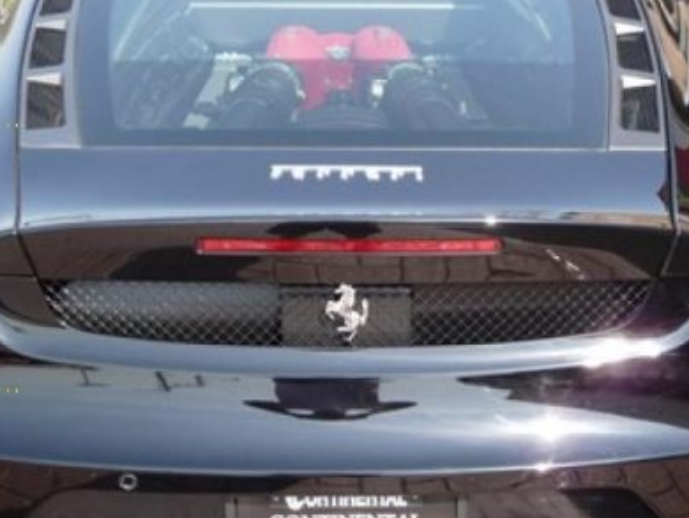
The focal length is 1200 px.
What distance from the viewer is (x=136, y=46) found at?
2.52m

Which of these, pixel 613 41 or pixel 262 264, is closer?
pixel 262 264

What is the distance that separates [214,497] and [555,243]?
691 mm

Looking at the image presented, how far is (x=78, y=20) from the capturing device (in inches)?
97.9

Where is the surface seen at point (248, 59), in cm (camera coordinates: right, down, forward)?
(-21, -43, 262)

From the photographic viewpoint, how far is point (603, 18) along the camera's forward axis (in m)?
2.54

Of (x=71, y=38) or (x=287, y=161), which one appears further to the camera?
(x=71, y=38)

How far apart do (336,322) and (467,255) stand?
9.6 inches

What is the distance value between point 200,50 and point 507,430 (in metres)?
1.23

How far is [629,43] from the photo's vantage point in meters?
2.44

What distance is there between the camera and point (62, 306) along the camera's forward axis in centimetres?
200

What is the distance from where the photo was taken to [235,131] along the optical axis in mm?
2135

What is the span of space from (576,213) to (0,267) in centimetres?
94

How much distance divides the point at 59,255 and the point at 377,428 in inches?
22.9

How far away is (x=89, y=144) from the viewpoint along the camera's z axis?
206 cm

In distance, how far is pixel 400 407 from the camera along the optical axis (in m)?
1.94

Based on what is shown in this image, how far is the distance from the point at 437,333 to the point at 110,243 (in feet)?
1.83

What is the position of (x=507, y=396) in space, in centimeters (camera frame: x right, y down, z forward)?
(27, 23, 196)

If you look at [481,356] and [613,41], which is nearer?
[481,356]

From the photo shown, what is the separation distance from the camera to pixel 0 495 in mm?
1988

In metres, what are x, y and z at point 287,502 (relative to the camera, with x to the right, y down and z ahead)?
(-0.09, 0.40, 1.97)
